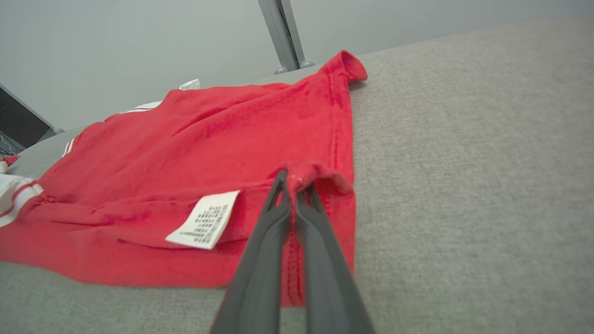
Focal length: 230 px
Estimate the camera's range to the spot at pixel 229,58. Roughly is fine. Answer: 58 cm from the camera.
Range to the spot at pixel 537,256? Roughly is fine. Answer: It's roughly 10 cm from the lens.
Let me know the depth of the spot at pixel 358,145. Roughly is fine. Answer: I'd say 17 cm.
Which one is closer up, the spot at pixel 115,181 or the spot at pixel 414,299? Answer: The spot at pixel 414,299.
